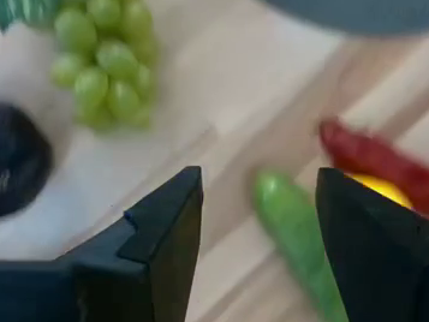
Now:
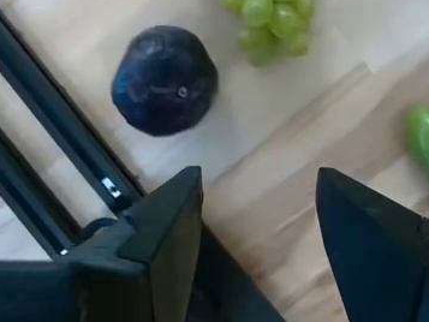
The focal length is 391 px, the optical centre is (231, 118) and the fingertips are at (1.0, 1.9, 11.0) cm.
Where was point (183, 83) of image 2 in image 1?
[5, 167]
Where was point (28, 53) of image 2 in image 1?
out of view
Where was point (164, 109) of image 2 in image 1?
out of view
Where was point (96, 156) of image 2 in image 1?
out of view
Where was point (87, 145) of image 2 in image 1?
out of view
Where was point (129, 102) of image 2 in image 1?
out of view
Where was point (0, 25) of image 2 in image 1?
out of view
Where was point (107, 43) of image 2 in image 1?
out of view
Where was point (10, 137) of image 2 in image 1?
out of view
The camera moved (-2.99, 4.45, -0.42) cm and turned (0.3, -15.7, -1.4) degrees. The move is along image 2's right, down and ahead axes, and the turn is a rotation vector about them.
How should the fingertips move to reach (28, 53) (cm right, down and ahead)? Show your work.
In image 1: out of view, so can't triangulate
Depth by eye ~ 26.3 cm
Right of the camera ~ -13.8 cm
Down from the camera ~ -4.5 cm
Offset = (right, down, depth) - fingertips = (-13.8, -4.5, 26.3) - (1.0, 1.9, 11.0) = (-14.8, -6.4, 15.3) cm
Between the fingers? no
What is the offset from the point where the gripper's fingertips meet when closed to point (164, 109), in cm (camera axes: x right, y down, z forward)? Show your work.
In image 1: out of view, so can't triangulate
Depth by eye ~ 21.8 cm
Right of the camera = (x - centre x) * depth / focal length = (164 - 231) * 21.8 / 391 = -3.7 cm
Down from the camera = (y - centre y) * depth / focal length = (109 - 118) * 21.8 / 391 = -0.5 cm
Offset = (right, down, depth) - fingertips = (-3.7, -0.5, 21.8) - (1.0, 1.9, 11.0) = (-4.7, -2.4, 10.8) cm
Between the fingers? no
